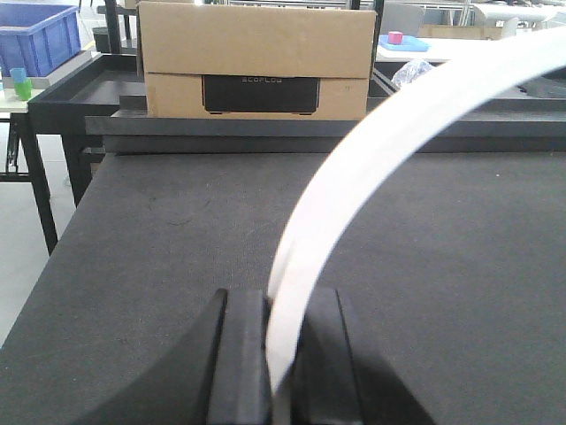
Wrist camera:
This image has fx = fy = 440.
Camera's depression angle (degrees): 32
